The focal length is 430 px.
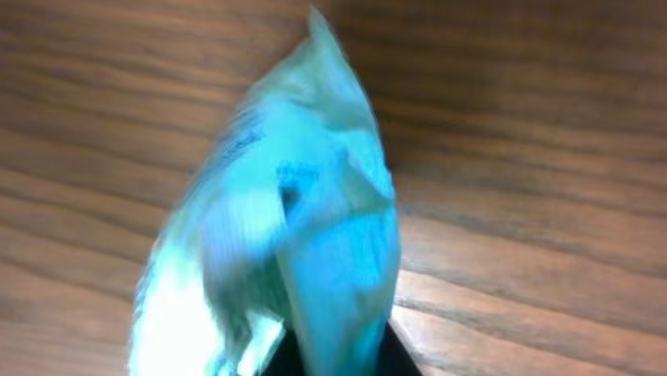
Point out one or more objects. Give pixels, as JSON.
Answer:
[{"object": "packet", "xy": [291, 239]}]

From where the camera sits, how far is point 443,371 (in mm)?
137

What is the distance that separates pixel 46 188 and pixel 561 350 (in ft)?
0.558

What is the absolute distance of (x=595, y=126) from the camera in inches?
4.47

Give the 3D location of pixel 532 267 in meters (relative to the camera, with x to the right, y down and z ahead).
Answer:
(0.059, 0.023, 0.126)

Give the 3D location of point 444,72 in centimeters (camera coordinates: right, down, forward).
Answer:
(3.0, -3.1, 11.4)

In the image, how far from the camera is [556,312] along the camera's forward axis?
128 mm

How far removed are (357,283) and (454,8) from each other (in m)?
0.075

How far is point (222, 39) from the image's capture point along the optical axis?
0.117 metres

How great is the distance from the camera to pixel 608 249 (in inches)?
4.80

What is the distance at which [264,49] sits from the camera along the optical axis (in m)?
0.117

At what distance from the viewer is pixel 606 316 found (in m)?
0.127

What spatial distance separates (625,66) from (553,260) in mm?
56

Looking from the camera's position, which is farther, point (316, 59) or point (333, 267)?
point (316, 59)

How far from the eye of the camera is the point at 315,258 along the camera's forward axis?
0.285 ft

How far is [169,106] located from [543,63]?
104mm

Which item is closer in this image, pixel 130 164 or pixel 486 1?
pixel 486 1

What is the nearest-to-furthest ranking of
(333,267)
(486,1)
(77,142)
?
(333,267) → (486,1) → (77,142)
